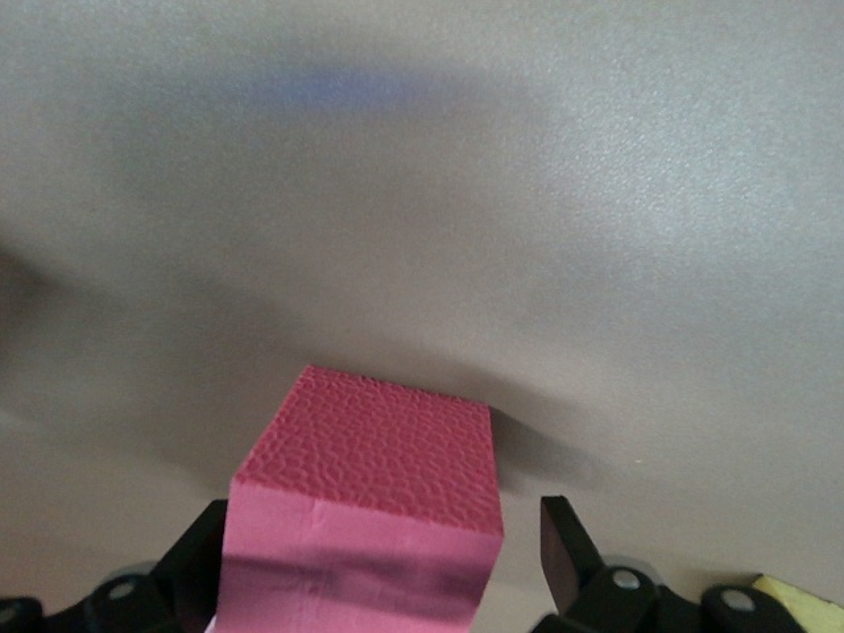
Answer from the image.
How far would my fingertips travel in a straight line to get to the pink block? approximately 5.7 cm
